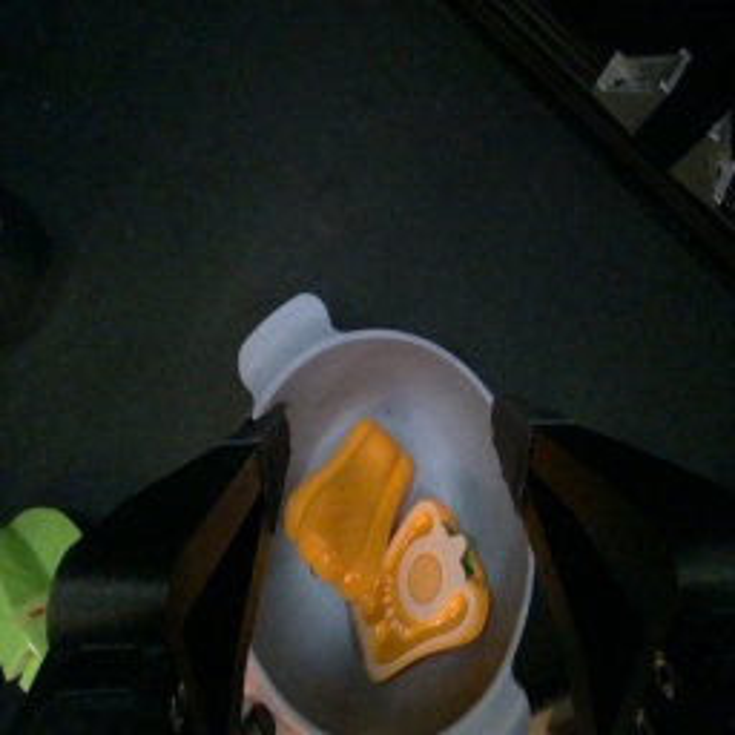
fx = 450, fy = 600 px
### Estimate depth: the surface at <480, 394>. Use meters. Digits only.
0.181

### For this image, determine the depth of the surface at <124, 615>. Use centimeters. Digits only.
5.4

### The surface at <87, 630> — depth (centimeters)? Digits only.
5.5

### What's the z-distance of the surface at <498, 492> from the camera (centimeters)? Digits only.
19.9

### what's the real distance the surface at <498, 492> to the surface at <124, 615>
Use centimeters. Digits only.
16.9

